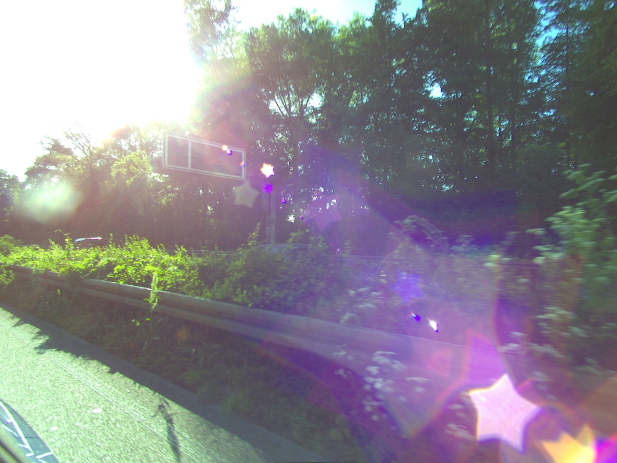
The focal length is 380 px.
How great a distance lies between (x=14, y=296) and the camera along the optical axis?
9.38 meters

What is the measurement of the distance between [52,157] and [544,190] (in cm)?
6665

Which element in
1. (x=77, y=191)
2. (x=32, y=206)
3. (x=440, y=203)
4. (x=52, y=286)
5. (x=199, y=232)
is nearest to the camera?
(x=52, y=286)

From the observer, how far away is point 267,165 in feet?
93.6

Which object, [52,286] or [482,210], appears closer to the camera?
[52,286]

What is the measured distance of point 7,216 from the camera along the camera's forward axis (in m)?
77.5

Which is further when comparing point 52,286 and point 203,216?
point 203,216

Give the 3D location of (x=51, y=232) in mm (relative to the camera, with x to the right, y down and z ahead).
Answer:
(-41518, 186, 63515)

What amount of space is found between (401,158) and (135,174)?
119ft

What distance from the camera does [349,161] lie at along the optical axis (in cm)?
2190

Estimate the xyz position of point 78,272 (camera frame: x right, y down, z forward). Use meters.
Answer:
(-4.25, 0.73, 7.22)

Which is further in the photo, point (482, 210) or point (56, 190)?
point (56, 190)

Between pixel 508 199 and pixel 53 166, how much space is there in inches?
3221

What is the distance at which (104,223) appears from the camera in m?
49.1

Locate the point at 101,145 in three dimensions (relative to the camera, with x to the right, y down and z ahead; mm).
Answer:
(-34752, -14043, 65755)

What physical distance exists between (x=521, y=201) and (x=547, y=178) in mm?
1430

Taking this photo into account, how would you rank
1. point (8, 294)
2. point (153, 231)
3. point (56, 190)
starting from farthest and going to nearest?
point (56, 190) → point (153, 231) → point (8, 294)

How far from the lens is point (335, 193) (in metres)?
23.1

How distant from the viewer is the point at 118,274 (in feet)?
22.9

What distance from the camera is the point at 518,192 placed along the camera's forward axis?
1715 centimetres

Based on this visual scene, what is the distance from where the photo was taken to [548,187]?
16355 millimetres

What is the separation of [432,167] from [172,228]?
105ft

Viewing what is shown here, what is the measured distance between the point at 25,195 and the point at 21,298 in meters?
75.8
